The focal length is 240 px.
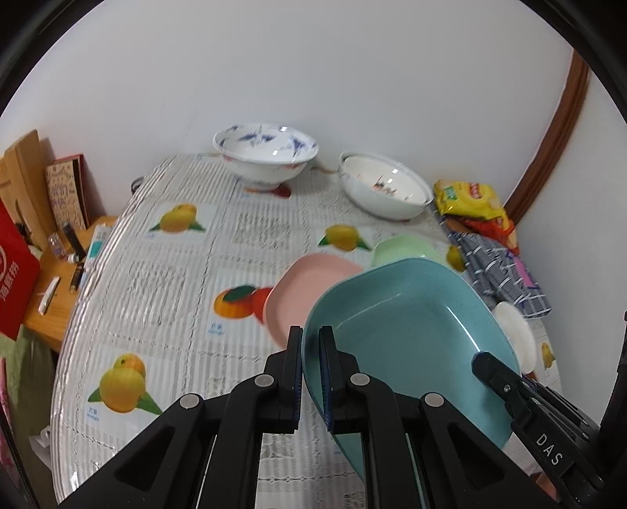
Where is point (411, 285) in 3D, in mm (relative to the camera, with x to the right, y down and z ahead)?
(75, 10, 168)

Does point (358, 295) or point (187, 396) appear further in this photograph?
point (358, 295)

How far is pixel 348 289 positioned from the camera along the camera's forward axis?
0.142m

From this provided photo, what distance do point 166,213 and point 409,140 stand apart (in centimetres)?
51.4

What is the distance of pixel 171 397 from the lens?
17.4cm

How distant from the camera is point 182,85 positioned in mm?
320

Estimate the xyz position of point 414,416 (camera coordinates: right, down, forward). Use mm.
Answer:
(34, 46, 62)

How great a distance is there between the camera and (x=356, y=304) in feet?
0.496

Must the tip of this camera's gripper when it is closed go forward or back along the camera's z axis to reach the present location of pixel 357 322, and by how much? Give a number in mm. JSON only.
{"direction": "forward", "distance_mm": 19}

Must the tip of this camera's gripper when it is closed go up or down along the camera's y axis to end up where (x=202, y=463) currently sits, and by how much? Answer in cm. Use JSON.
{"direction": "down", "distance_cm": 2.3}

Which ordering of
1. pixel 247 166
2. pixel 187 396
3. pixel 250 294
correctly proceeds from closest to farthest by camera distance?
pixel 187 396, pixel 250 294, pixel 247 166

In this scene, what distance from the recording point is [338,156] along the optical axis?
488 mm

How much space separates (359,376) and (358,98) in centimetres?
50.2

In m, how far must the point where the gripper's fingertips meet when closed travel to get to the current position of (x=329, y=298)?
0.023

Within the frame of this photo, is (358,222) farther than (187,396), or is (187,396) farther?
(358,222)

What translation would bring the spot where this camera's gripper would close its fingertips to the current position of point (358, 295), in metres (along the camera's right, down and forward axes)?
(0.031, -0.020, 0.019)

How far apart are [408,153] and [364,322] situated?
497 millimetres

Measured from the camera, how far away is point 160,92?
1.042 feet

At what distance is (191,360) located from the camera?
0.203 metres

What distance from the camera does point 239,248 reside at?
0.996ft

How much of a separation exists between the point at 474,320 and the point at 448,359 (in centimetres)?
3.6

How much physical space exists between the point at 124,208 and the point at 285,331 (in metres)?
0.335

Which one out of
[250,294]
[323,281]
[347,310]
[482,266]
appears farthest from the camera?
[482,266]

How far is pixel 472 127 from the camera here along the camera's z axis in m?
0.413

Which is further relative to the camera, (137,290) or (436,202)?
(436,202)

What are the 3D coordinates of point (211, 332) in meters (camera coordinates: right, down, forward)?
(-0.100, 0.061, 0.227)

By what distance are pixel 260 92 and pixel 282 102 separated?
49 mm
